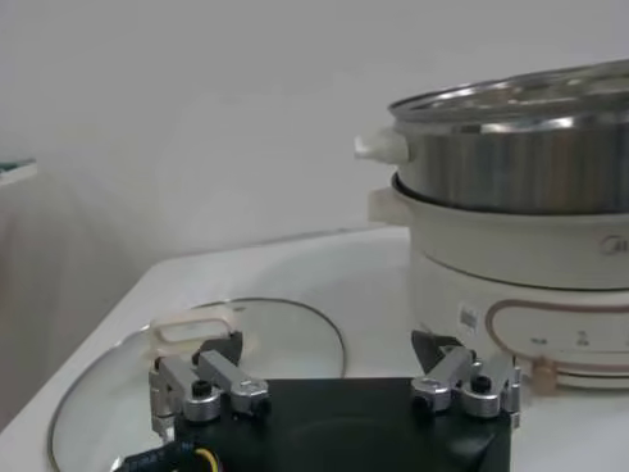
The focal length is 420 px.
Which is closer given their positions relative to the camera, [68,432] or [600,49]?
[68,432]

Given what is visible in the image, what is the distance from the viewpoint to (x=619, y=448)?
0.279m

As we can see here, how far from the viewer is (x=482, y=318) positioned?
13.37 inches

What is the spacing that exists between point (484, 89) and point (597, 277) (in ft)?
0.901

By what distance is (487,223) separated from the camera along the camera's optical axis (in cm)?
30.8

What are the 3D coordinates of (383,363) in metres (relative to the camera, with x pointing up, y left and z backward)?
(-0.120, -0.065, -0.397)

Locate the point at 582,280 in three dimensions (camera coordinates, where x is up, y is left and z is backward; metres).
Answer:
(-0.030, -0.183, -0.290)

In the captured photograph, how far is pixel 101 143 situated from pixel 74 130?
0.047m

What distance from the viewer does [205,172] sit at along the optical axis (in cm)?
70.8

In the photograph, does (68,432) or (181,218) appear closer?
(68,432)

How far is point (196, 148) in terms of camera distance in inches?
27.36

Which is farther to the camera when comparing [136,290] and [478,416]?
[136,290]

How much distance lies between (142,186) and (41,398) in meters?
0.385

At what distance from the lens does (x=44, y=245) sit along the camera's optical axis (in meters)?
0.758

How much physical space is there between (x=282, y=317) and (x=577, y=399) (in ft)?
0.980

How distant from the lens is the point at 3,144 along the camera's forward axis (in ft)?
2.288

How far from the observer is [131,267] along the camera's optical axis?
30.31 inches

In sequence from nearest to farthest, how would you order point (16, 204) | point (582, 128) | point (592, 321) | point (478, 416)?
point (478, 416) → point (582, 128) → point (592, 321) → point (16, 204)

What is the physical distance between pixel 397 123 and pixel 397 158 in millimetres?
30

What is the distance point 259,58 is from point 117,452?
550mm

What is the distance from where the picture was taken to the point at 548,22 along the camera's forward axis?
62.5 centimetres

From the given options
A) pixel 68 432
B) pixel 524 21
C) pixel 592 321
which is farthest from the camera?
pixel 524 21

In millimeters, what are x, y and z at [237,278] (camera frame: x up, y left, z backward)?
(-64, 116, -628)
